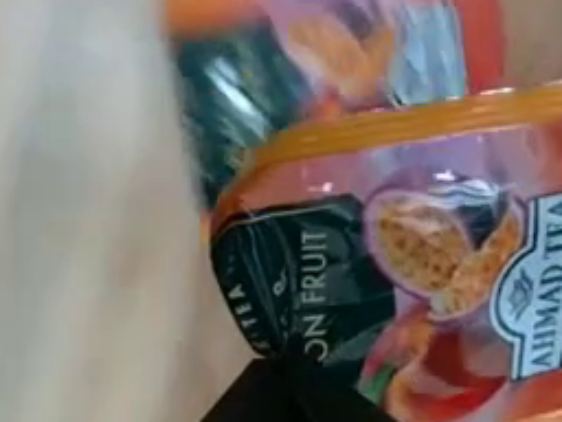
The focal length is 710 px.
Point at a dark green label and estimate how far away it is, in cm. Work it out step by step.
Position in the image: (308, 291)
Edges: (238, 321), (376, 270)
Size in the image = sqrt((376 - 238)^2 + (321 - 270)^2) = 147 px
Real size: about 2.2 cm
Distance = focal length * real size / size in the image = 710 * 2.2 / 147 = 10.6 cm
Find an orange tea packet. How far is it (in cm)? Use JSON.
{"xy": [420, 220], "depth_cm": 10.5}
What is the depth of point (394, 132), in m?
0.101
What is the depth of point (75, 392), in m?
0.190
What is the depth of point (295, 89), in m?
0.166
